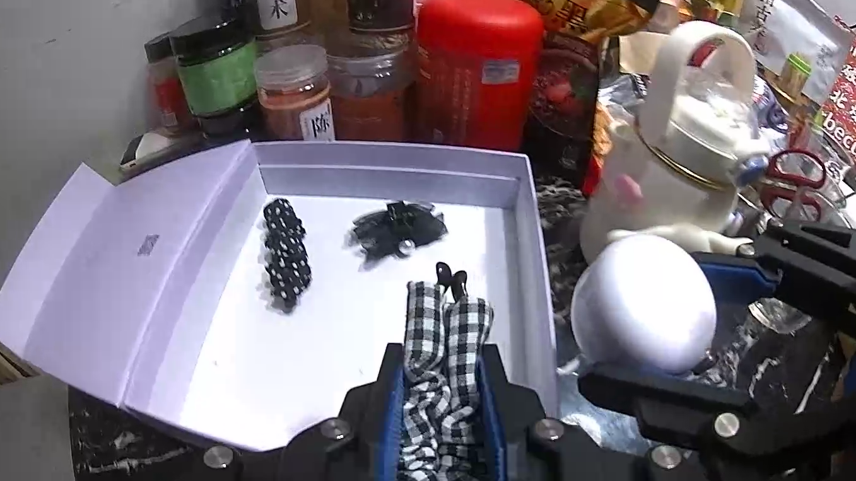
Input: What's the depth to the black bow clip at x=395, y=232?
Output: I'd estimate 10.8 in.
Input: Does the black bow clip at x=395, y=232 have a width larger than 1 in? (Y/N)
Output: Y
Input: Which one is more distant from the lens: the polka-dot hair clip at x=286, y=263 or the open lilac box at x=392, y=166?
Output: The open lilac box is further.
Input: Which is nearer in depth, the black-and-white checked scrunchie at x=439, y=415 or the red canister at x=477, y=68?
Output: The nearer one is the black-and-white checked scrunchie.
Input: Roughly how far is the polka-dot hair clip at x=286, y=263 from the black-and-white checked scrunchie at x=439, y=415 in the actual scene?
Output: Straight line: 7.0 in.
